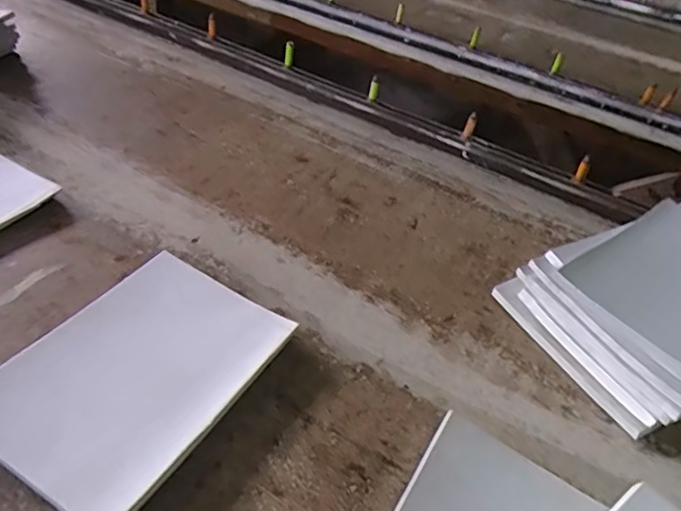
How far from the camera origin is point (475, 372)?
0.612 m

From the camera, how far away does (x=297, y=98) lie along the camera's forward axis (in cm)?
102.8

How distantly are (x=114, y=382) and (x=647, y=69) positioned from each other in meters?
1.487

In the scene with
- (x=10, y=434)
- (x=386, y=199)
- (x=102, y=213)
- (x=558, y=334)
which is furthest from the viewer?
(x=386, y=199)

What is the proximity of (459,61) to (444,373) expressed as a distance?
0.893m

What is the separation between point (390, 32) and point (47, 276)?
1.032 metres

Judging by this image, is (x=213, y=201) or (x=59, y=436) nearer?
(x=59, y=436)

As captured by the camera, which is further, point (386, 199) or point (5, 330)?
point (386, 199)

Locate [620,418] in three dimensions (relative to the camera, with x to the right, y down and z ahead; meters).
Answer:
(0.288, 0.168, 0.579)

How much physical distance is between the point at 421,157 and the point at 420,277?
1.019ft

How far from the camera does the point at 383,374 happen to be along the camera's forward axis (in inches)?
23.36

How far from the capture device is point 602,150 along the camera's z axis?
4.074 feet

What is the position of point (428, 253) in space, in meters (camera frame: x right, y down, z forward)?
(0.120, -0.003, 0.756)

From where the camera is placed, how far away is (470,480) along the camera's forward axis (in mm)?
479

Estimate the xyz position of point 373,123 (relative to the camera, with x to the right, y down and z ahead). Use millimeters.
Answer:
(59, -239, 1004)

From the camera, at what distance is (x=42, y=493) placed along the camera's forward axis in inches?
17.76

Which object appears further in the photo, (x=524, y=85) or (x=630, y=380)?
(x=524, y=85)

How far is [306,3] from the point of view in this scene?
143.3 cm

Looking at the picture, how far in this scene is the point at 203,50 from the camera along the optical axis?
42.81 inches

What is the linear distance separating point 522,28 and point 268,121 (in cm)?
93.7

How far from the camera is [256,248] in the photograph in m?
0.717

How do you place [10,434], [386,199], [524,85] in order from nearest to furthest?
[10,434]
[386,199]
[524,85]

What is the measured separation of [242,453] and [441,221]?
456 millimetres
